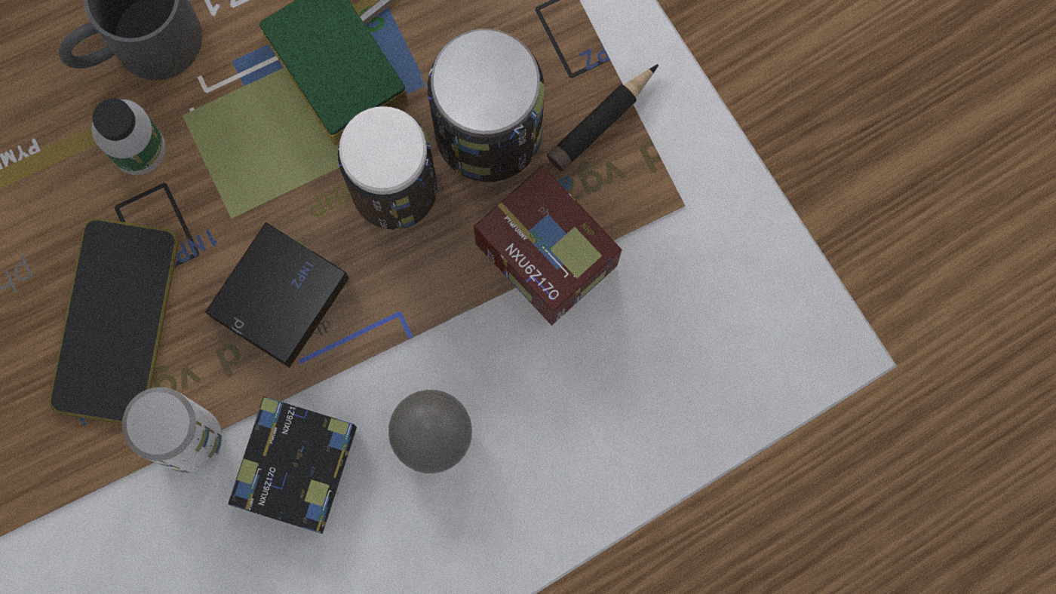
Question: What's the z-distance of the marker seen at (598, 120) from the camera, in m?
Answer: Approx. 1.55 m

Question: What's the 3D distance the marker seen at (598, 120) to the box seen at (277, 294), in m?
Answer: Approx. 0.29 m

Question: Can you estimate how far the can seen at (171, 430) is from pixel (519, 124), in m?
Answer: Approx. 0.33 m

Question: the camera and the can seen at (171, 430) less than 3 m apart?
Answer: Yes

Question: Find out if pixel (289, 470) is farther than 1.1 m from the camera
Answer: Yes

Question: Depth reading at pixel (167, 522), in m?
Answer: Approx. 1.52 m

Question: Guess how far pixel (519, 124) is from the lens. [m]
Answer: Approx. 1.42 m

